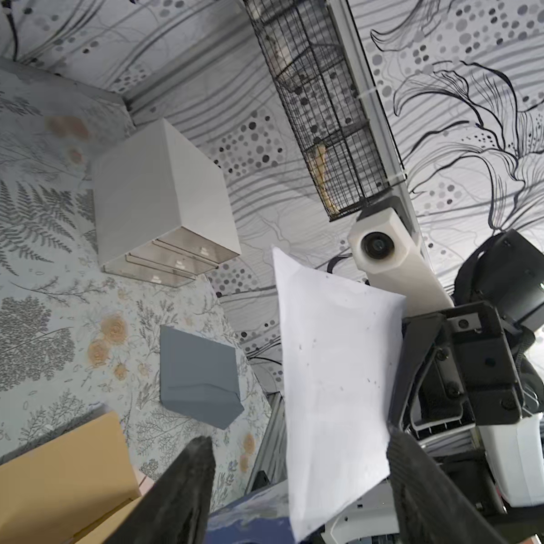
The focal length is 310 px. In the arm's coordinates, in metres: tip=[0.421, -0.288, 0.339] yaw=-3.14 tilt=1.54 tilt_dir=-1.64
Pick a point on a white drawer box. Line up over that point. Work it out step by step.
White drawer box: at (157, 198)
Where the gripper would land: left of the image
Gap right in the image ≈ -0.045 m (measured in the arm's xy plane; from this camera angle, the point appears right of the landing spot)
Gap up in the image ≈ 0.350 m
Image right, in the arm's axes = (cos(yaw), sin(yaw)) = (cos(-3.14), sin(-3.14)) = (-1.000, -0.002)
Image up, in the arm's axes = (-sin(yaw), cos(yaw)) = (0.002, -1.000)
Move = gap right * image right + gap up * image up = -0.045 * (-1.000, -0.002) + 0.350 * (0.002, -1.000) = (0.046, -0.350) m
Target = tip + move = (0.421, -0.288) + (0.046, -0.350) = (0.467, -0.638) m
Distance to move = sqrt(0.046^2 + (-0.350)^2) = 0.353 m
Already lined up (within 0.02 m)? 0.353 >= 0.02, so no
